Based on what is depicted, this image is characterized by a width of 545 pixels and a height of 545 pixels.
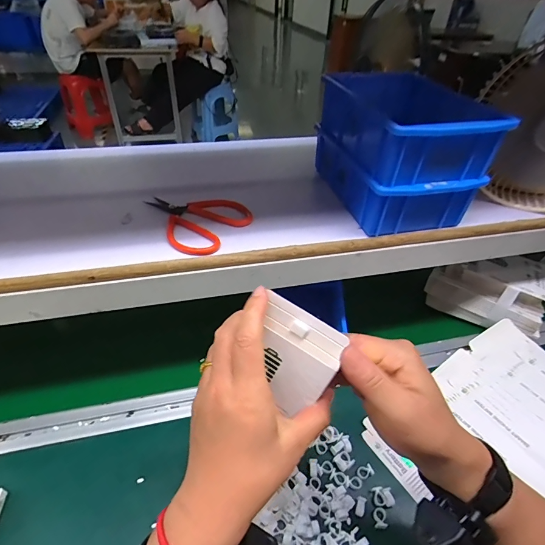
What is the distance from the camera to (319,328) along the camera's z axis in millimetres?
262

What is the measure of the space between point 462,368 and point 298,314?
1.136ft

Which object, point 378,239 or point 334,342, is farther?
point 378,239

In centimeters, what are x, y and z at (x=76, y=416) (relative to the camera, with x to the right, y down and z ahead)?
(-25.7, 19.0, 46.2)

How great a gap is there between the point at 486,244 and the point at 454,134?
0.610 ft

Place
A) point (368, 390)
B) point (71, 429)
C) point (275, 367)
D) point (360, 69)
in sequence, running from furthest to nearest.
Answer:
point (360, 69), point (71, 429), point (275, 367), point (368, 390)

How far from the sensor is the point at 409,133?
306 millimetres

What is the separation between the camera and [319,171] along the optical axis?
504 millimetres

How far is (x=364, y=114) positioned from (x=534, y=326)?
1.441 feet

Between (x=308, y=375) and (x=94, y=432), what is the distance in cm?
33.2

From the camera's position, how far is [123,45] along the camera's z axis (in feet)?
7.460

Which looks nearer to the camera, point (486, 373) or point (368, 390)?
point (368, 390)

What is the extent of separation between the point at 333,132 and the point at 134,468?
1.542 ft

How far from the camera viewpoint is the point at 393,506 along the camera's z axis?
390 mm

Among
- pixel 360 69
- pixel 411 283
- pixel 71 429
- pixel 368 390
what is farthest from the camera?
pixel 360 69

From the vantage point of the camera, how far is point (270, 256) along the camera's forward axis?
1.225ft

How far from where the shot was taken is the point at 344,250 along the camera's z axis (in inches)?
15.40

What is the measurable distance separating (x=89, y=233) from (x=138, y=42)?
8.145 feet

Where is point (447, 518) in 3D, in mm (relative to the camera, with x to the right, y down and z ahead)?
(122, 171, 245)

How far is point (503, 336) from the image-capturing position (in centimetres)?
54.3

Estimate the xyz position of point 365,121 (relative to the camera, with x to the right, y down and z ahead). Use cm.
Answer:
(9.7, -15.8, 37.0)

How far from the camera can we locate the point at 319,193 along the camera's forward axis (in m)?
0.479

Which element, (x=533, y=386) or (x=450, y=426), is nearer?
(x=450, y=426)
